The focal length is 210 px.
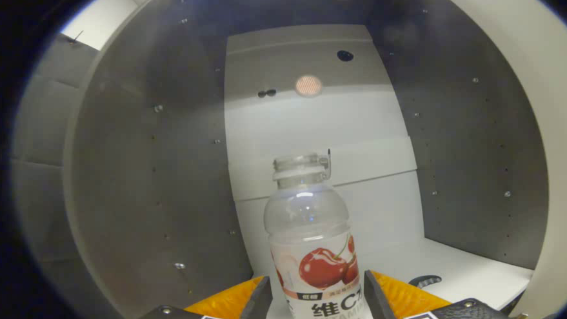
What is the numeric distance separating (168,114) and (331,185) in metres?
0.31

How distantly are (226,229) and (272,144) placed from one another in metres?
0.20

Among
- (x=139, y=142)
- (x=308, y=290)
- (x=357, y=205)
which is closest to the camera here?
(x=308, y=290)

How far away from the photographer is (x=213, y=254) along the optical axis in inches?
9.42

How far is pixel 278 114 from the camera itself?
1.366 ft

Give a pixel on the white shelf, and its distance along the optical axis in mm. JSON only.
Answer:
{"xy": [466, 277], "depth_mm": 145}

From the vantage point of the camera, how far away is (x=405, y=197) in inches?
14.26

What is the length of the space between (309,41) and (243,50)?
170 mm

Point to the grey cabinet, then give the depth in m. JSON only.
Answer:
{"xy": [157, 177], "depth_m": 0.172}

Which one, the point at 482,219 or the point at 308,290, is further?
the point at 482,219

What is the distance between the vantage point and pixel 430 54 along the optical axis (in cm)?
23.6

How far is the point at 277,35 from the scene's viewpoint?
1.492ft

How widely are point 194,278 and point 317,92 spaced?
42.8 centimetres

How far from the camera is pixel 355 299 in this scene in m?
0.12

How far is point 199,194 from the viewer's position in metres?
0.25

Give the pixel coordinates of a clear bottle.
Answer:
(314, 255)

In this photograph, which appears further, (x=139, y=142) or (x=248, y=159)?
(x=248, y=159)

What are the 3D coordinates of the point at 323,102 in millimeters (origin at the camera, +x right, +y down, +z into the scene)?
(81, -135, 411)

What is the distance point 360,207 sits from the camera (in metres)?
0.37

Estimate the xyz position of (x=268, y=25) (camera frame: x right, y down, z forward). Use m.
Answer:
(-0.057, -0.411, 0.449)
